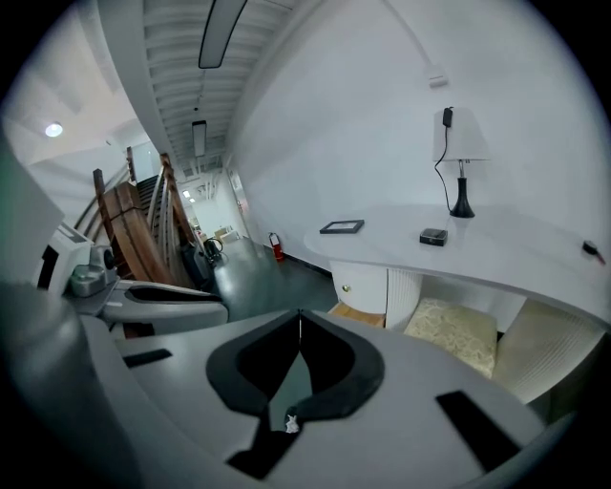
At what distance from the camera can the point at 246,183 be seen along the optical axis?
2.427 m

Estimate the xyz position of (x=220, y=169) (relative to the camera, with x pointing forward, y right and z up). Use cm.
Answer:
(356.2, -242.5, 207.9)

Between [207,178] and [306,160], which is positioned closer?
[306,160]

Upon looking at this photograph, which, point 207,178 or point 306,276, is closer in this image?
point 306,276

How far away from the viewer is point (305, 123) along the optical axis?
938 mm

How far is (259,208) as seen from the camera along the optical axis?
239.9 centimetres

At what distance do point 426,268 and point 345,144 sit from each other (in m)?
0.873

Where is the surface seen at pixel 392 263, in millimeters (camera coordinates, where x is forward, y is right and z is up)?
(288, 195, -47)

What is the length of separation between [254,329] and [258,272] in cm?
214.6

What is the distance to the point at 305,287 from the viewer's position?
1.483 m

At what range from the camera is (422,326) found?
395mm

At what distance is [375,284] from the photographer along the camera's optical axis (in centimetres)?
42.4

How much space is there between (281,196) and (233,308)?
140.7 cm

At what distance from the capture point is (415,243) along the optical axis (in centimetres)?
32.5

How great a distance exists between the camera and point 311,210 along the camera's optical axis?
4.373ft

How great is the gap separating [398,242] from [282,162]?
1409 mm

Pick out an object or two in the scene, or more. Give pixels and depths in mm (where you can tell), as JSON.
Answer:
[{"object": "white drawer", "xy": [358, 284], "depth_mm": 459}, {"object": "wooden staircase", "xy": [135, 230]}]

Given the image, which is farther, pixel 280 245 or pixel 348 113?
pixel 280 245
